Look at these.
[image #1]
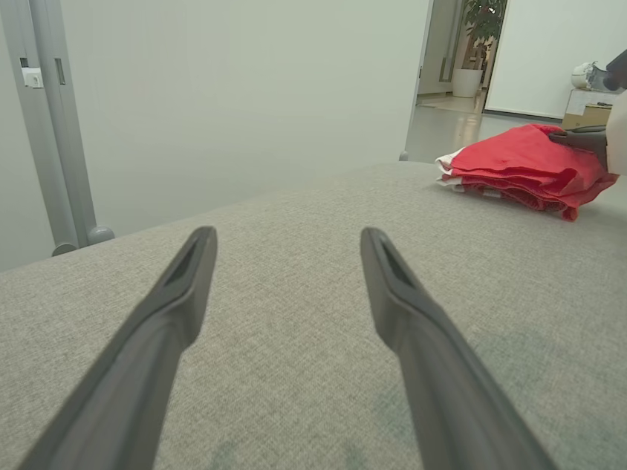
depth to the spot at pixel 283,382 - 0.166 metres
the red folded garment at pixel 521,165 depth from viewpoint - 0.404 metres
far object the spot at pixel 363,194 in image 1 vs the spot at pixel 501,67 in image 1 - The spot at pixel 501,67 in image 1
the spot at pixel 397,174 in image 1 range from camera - 0.515 metres
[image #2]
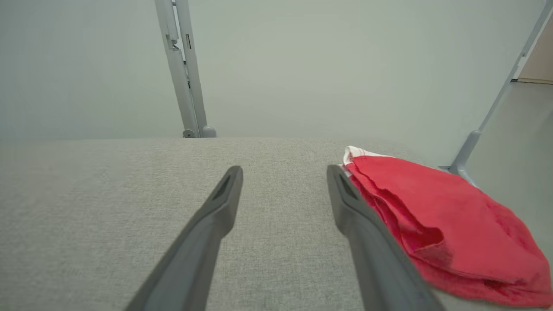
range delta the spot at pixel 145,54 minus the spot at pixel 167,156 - 0.238 metres
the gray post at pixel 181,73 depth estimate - 0.591 metres
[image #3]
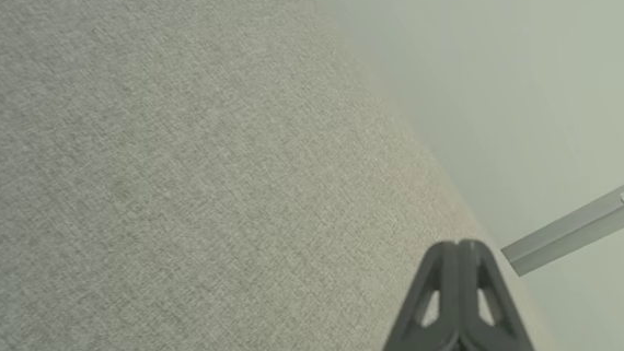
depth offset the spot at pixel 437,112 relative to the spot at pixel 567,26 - 0.112 metres
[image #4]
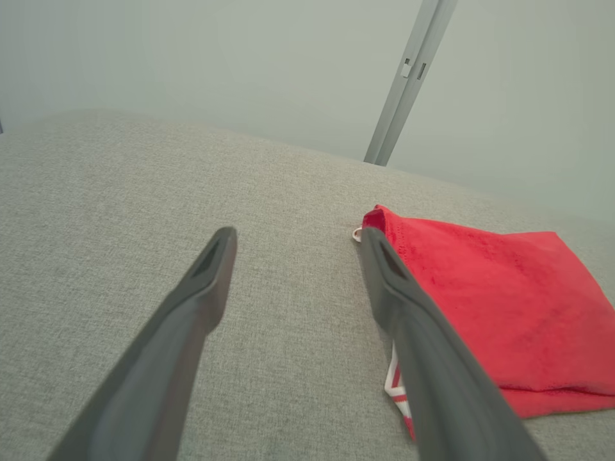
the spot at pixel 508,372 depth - 0.211 metres
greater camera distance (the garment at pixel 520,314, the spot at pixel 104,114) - The spot at pixel 104,114
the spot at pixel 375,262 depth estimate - 0.093 metres
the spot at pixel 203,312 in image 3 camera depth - 0.227 metres
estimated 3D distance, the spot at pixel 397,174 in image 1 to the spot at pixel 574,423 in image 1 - 0.385 metres
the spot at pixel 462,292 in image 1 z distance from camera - 0.245 metres
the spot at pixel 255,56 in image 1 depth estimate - 0.683 metres
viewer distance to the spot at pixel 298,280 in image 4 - 0.249 metres
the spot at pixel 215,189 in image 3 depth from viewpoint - 0.267 metres
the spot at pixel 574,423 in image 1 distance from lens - 0.167 metres
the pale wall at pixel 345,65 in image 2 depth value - 0.607 metres
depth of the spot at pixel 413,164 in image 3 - 0.449 metres
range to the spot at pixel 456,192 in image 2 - 0.221 metres
